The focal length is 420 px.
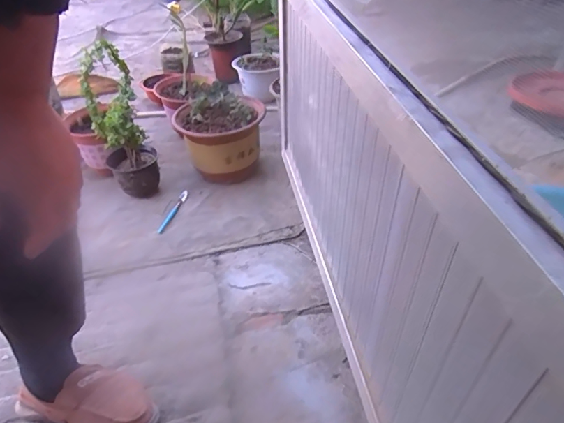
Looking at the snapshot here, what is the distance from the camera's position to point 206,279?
1.01 metres

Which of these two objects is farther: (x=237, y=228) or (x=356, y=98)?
(x=237, y=228)

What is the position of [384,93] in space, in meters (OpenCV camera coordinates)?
(0.077, -0.089, 0.316)

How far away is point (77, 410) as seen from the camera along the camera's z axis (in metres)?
0.59

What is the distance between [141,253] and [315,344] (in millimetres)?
665

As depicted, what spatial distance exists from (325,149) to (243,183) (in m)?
0.89

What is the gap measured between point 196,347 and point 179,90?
111.6cm

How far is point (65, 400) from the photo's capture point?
0.60 metres

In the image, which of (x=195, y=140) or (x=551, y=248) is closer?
(x=551, y=248)

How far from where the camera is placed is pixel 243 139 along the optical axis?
4.442 ft

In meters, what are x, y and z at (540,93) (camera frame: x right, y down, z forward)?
(0.820, -0.375, 1.334)

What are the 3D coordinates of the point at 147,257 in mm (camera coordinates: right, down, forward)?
(-380, 131, 1188)

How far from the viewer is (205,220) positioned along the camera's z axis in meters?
1.31

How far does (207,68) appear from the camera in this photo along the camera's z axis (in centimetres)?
218.4

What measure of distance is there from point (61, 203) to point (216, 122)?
40.87 inches

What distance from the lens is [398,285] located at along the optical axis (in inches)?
14.43

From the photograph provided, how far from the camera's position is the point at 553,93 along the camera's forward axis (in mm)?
1395

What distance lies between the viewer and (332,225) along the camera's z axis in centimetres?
57.3

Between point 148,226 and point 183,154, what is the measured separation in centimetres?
41.8

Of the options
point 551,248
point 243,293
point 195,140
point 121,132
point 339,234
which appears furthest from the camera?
point 195,140

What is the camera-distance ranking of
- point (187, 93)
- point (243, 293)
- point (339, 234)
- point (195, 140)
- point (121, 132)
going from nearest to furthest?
point (339, 234) < point (243, 293) < point (121, 132) < point (195, 140) < point (187, 93)

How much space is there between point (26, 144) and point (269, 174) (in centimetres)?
115.2
